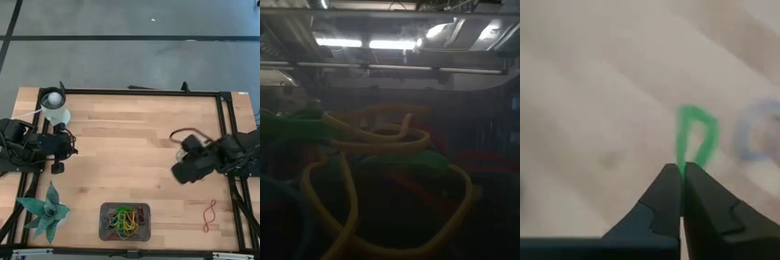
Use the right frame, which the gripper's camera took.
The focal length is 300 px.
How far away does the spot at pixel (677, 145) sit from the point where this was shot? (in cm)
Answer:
33.0cm.
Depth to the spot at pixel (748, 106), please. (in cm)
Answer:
32.6cm.
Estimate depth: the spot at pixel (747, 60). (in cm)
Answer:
32.9cm.
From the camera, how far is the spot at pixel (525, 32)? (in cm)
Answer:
36.0cm.
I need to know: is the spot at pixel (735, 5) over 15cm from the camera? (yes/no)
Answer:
Yes.
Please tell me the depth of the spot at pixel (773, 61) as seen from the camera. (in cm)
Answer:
32.6cm.
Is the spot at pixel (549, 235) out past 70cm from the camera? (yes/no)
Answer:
No.
